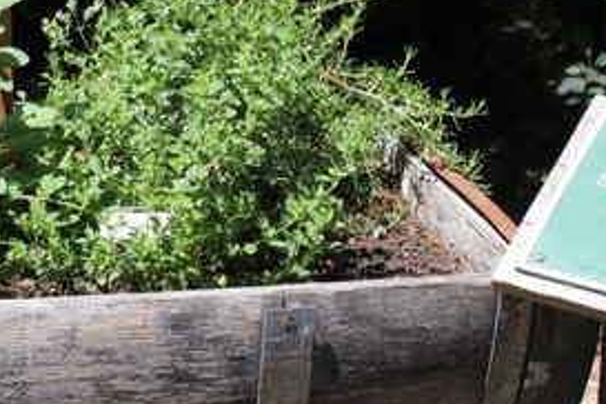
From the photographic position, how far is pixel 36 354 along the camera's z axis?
192 cm

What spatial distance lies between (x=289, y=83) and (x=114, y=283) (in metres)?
0.39

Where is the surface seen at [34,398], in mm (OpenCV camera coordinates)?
(-341, 251, 1932)

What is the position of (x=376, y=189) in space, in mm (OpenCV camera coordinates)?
(122, -21, 2586)

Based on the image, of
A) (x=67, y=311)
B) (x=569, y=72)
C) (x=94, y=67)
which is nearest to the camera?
(x=67, y=311)

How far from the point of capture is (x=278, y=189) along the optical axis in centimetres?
235

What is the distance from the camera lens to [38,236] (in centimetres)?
223

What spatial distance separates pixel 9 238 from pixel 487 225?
74cm

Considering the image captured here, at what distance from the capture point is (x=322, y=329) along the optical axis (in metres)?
2.03

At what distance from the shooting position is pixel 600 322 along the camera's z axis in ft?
7.19

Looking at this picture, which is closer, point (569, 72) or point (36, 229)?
point (36, 229)

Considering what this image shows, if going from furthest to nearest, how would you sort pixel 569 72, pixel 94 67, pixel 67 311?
pixel 569 72
pixel 94 67
pixel 67 311

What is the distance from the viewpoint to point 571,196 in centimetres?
207

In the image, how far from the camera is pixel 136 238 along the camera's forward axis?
84.5 inches

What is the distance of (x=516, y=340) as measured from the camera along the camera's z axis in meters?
2.15

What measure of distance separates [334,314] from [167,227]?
0.98ft

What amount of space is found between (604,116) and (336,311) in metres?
0.48

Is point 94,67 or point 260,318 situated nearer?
point 260,318

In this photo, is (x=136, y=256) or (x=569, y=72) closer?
(x=136, y=256)

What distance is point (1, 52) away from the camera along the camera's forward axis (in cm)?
231

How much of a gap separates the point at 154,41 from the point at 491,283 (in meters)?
0.62

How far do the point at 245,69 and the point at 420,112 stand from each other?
0.58 m

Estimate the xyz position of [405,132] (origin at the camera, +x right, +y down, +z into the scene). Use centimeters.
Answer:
(18, -12, 273)
